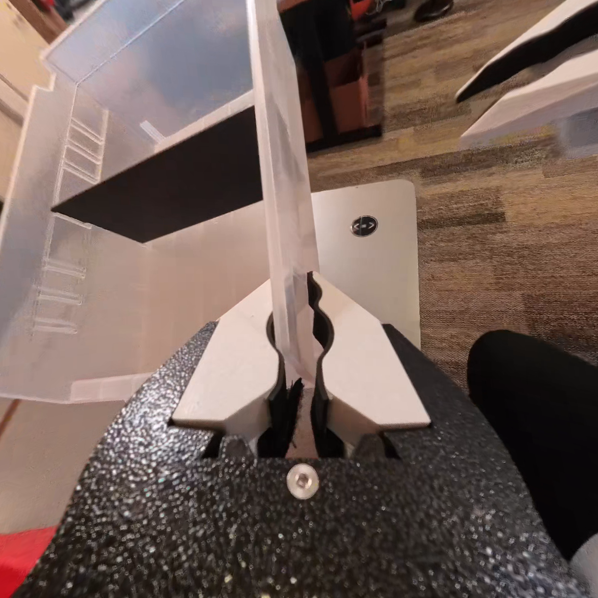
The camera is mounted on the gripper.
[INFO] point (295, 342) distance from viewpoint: 11 cm.
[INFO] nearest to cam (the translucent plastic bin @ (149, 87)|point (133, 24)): Point (133, 24).
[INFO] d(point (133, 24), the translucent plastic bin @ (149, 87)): 5 cm.
